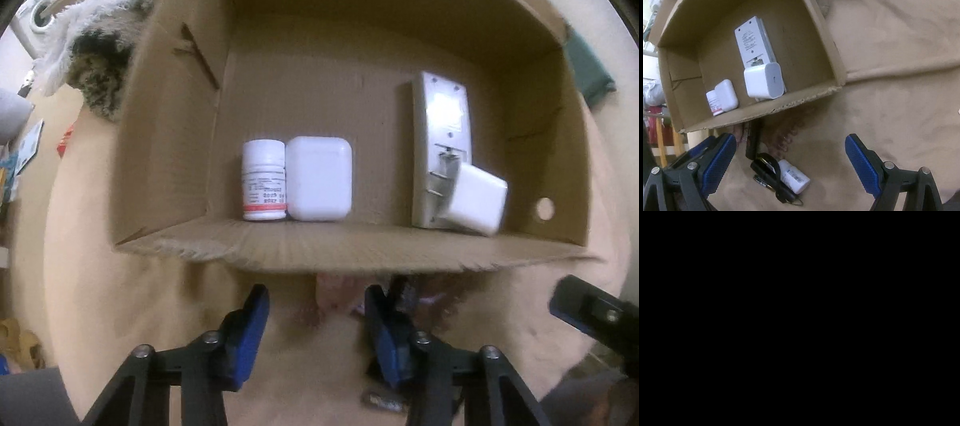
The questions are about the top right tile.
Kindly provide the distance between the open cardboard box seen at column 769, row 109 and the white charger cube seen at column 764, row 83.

About 5.3 centimeters.

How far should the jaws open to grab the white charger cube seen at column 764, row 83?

About 4.9 centimeters.

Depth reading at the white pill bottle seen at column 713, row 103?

About 25.0 centimeters.

